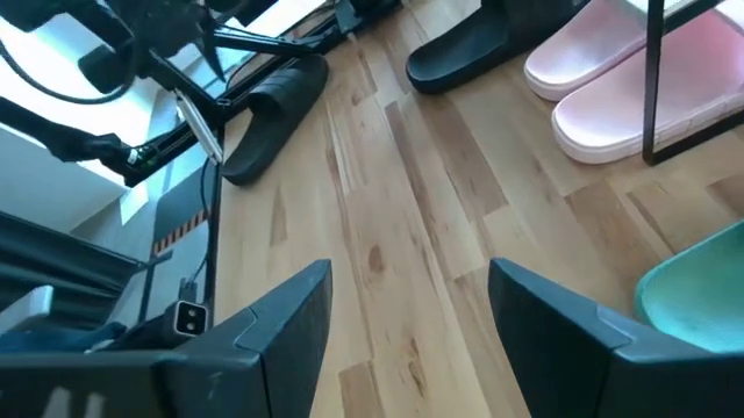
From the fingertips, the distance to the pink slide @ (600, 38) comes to 39.6 cm.
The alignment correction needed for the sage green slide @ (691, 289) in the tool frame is 19.7 cm right and 8.2 cm down.
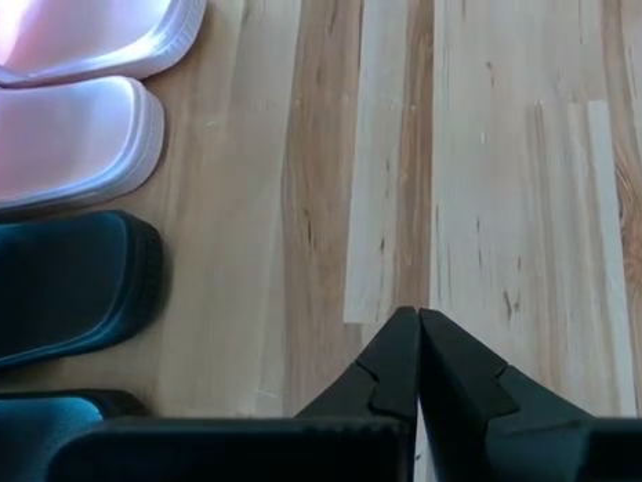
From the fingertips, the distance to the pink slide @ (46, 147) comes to 30.3 cm.
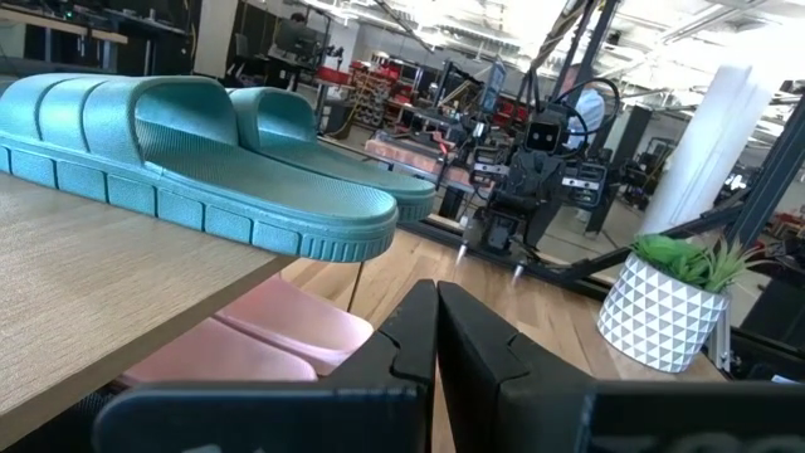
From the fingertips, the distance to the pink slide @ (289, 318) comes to 29.9 cm.
